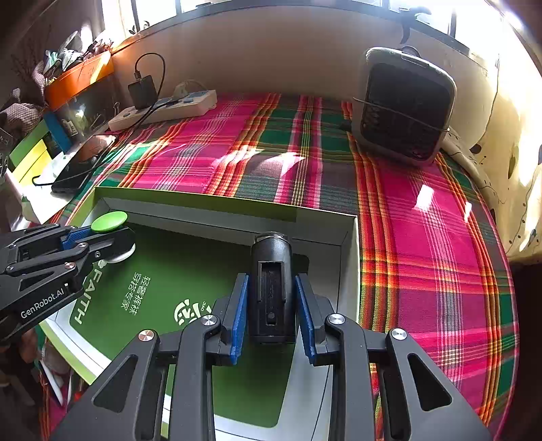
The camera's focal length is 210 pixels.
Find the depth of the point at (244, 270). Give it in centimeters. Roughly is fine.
About 14 centimeters.
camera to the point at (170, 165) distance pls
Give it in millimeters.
About 221 millimeters.
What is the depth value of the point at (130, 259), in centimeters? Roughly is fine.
About 15 centimeters.
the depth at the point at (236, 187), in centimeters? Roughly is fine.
About 19 centimeters.
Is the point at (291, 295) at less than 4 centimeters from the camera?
No.
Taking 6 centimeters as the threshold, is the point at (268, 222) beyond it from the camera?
Yes.
